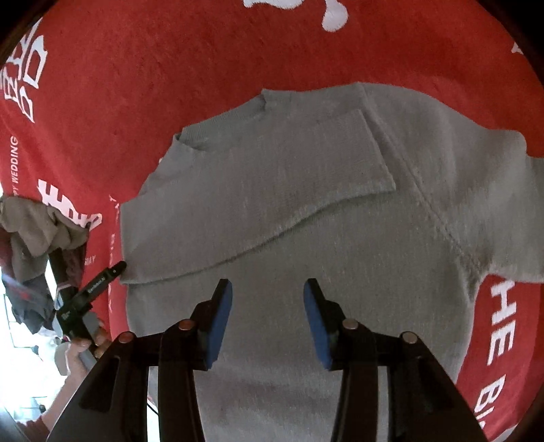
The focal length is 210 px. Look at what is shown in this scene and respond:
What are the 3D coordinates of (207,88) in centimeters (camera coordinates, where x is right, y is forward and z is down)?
(-6.6, 18.7, -16.0)

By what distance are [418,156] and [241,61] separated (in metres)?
0.184

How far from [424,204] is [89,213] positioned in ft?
2.453

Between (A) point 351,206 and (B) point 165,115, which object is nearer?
(A) point 351,206

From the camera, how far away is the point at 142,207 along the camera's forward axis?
28.2cm

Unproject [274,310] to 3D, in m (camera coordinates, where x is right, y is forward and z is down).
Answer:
(0.006, 0.151, 0.060)

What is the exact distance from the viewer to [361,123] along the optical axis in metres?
0.145

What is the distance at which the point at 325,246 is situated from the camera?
14.3cm

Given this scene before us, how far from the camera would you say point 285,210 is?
16.4cm

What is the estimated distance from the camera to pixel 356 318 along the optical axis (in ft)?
0.398

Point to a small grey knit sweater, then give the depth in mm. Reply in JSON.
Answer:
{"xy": [306, 211], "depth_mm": 155}

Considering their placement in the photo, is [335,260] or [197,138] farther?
[197,138]

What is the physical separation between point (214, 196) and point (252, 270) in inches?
3.46

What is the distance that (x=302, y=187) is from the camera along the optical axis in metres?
0.161

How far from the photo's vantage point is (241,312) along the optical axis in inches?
6.50

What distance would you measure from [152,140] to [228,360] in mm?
297

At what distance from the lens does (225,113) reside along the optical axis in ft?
0.727

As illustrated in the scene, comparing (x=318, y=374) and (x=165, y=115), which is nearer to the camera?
(x=318, y=374)
